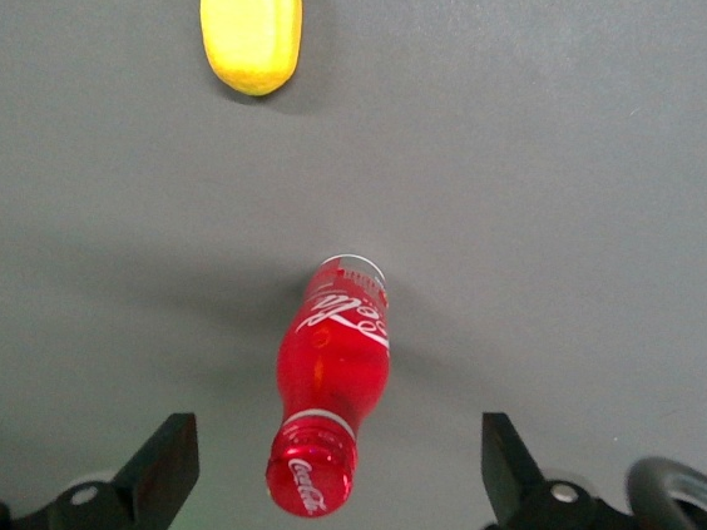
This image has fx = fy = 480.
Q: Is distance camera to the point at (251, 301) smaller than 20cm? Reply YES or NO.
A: NO
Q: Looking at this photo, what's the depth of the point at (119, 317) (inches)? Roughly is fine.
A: About 13in.
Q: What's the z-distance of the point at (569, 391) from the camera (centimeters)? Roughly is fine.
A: 34cm, roughly.
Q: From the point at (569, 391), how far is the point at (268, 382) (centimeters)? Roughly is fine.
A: Straight line: 21cm.
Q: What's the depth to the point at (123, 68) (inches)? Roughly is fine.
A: 11in or so.
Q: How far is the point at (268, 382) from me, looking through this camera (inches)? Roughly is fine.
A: Close to 13in.
